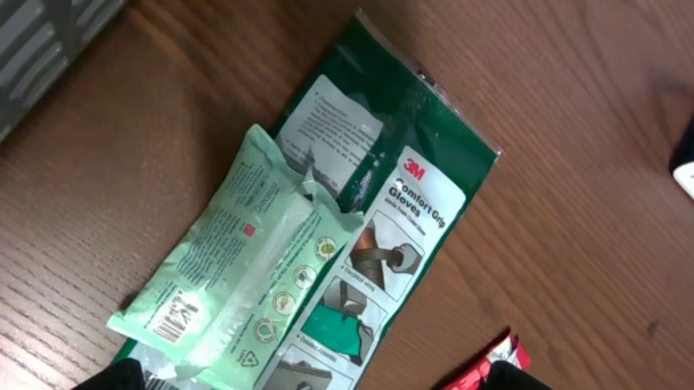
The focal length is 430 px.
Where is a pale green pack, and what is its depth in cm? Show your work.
Location: (214, 308)
Endpoints: (175, 364), (312, 178)
Size in the image = √((312 − 175)² + (364 − 178)²) = 231 px
Actual size ≈ 12.1 cm
Depth = focal length × actual size ÷ size in the image = 430 × 12.1 ÷ 231 = 22.5 cm
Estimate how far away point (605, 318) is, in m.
0.357
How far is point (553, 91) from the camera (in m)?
0.326
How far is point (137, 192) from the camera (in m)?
0.235
